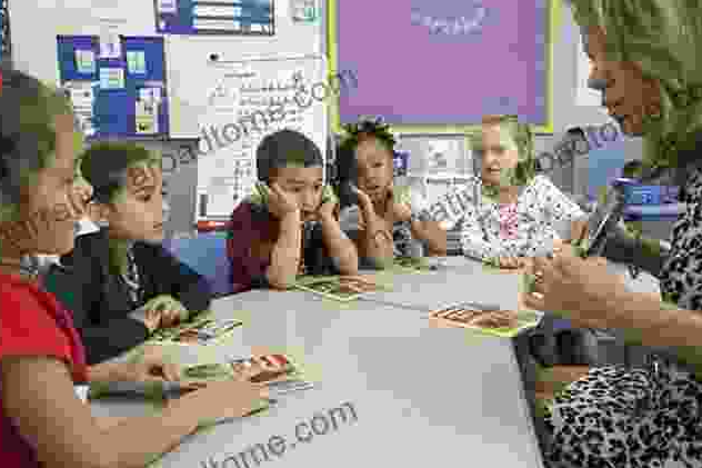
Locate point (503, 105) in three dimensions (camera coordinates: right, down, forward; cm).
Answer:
(71, -60, 303)

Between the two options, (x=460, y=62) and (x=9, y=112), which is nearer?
(x=9, y=112)

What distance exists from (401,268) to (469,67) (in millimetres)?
1372

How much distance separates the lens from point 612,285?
0.88 meters

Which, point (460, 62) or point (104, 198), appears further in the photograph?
point (460, 62)

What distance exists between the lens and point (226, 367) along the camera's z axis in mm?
1085

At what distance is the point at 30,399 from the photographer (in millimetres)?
675

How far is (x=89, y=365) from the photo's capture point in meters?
1.17

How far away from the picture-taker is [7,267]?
769 millimetres

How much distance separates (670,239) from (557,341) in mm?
1227

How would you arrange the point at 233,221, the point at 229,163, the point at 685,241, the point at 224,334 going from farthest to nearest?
the point at 229,163, the point at 233,221, the point at 224,334, the point at 685,241

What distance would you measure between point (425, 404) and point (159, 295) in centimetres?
85

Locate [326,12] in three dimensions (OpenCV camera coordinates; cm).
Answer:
(-11, -99, 292)

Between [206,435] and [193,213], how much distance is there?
7.01 ft

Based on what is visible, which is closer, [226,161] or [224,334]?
[224,334]

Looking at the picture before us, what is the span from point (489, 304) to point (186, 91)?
1.81m

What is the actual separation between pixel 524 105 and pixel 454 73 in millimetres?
359

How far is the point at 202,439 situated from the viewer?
0.83 metres

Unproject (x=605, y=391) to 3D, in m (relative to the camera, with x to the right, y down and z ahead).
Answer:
(0.43, 0.27, 1.09)

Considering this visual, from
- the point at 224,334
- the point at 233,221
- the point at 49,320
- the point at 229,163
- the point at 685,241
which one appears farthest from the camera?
the point at 229,163

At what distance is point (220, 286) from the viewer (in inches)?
76.1

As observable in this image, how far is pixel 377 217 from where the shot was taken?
7.44ft

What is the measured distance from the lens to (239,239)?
1867 mm
